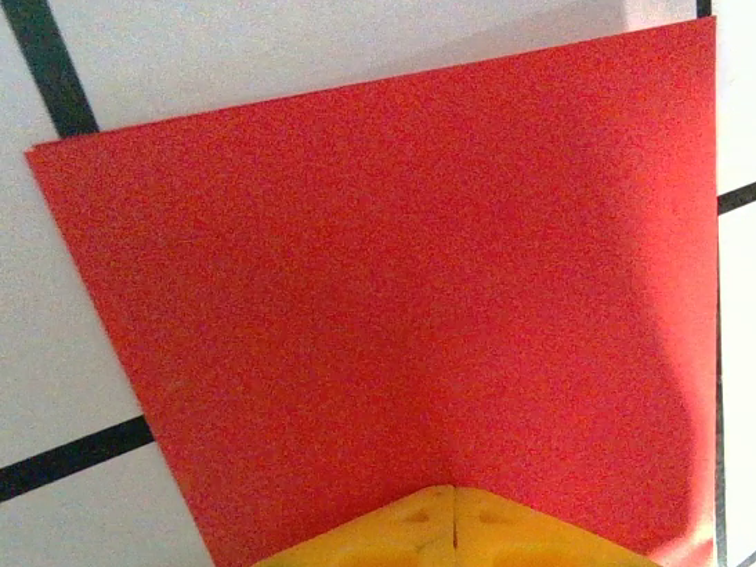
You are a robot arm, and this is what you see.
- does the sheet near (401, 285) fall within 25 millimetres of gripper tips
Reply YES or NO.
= NO.
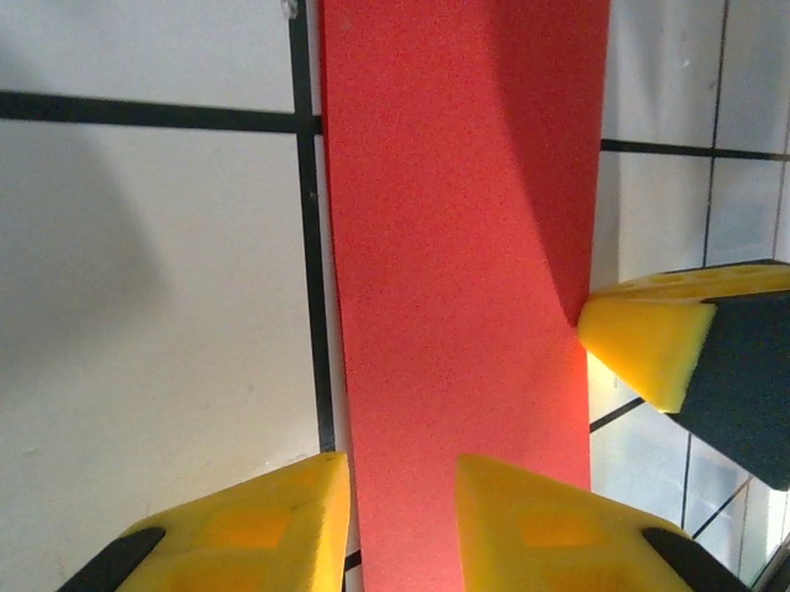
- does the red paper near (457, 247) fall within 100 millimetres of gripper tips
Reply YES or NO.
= YES.
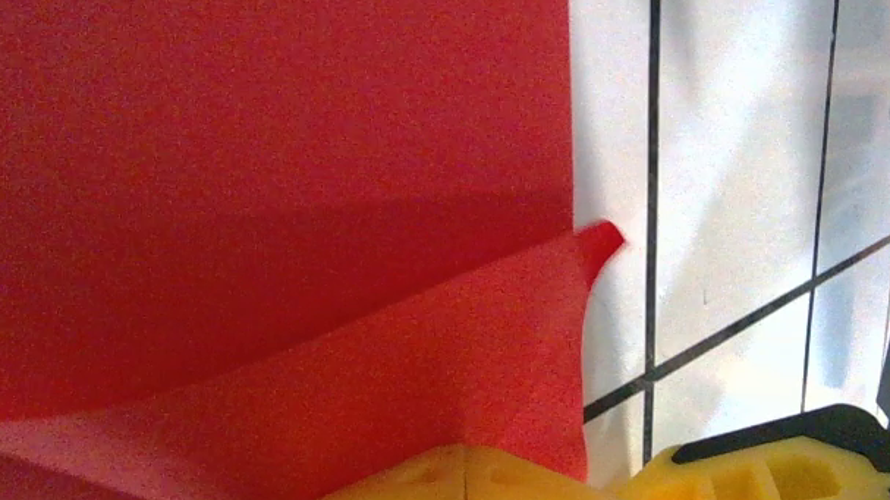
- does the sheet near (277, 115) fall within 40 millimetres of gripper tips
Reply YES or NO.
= NO.
